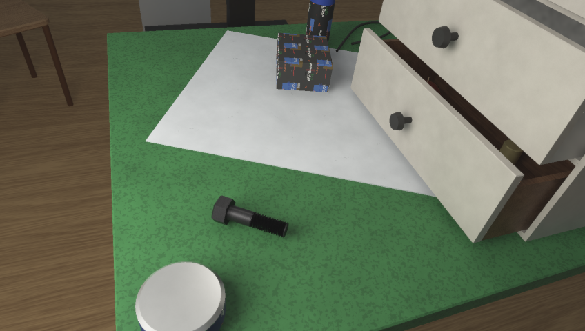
<question>Based on this photo, what's the distance between the bolt @ <246, 217> and the box @ <303, 63>, in inches? Tell me briefly.</question>
<answer>Straight-line distance, the bolt @ <246, 217> to the box @ <303, 63>: 13.6 in.</answer>
<question>Can you tell how much farther the camera is from the surface at <298, 43> than from the bolt @ <246, 217>, in inches? Tell me briefly.</question>
<answer>Behind the bolt @ <246, 217>, at a greater camera distance, sits the surface at <298, 43>, by 11.3 in.</answer>
<question>Measure the surface at <158, 23> to the can @ <181, 299>, straight line. Answer in inches. Tell me briefly.</question>
<answer>The 3D distance between the surface at <158, 23> and the can @ <181, 299> comes to 91.8 in.</answer>
<question>Along the viewing direction, how far away is the box @ <303, 63>, in inches? Tell me briefly.</question>
<answer>In this image, the depth of the box @ <303, 63> is roughly 28.3 in.</answer>
<question>Could you work out the distance between the surface at <388, 36> and the surface at <16, 125>, in inches? Tell me briefly.</question>
<answer>From the surface at <388, 36> to the surface at <16, 125> it is 72.3 in.</answer>
<question>Less than 7 in between the lens and the can @ <181, 299>?</question>
<answer>no</answer>
<question>Measure how far the surface at <6, 61> and the surface at <298, 43> are from each other. Answer in inches. Tell me briefly.</question>
<answer>distance from the surface at <6, 61> to the surface at <298, 43> is roughly 92.3 in</answer>
